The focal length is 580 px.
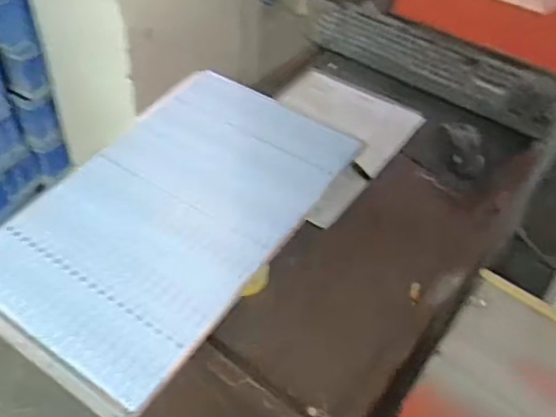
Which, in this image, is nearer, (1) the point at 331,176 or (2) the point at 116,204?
(2) the point at 116,204

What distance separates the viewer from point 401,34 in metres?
1.007

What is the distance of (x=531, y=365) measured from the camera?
1.881 ft

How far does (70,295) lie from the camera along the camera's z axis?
0.602m

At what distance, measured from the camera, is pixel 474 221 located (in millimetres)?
776

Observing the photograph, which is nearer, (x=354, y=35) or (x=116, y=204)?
(x=116, y=204)

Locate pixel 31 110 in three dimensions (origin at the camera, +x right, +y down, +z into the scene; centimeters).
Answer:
(-70.2, -28.0, 157.8)

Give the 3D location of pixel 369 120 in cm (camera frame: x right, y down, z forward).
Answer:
(14.1, -13.8, 90.9)

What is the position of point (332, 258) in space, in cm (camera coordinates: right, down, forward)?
(6.9, 6.4, 75.7)

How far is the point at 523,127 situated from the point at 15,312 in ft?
2.430

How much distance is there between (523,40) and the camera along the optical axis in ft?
3.184

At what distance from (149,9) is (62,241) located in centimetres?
118.0

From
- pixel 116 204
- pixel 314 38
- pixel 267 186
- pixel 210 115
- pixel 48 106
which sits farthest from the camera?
pixel 48 106

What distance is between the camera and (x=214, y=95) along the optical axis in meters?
0.868

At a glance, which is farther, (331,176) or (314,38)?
(314,38)

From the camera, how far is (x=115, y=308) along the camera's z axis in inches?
23.43

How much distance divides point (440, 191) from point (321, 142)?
0.174m

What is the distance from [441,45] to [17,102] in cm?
114.5

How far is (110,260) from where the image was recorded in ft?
2.086

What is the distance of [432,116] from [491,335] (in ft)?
1.388

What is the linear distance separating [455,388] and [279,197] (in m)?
0.301

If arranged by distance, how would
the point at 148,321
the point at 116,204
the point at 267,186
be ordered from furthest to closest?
the point at 267,186 → the point at 116,204 → the point at 148,321

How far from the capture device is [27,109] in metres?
1.570
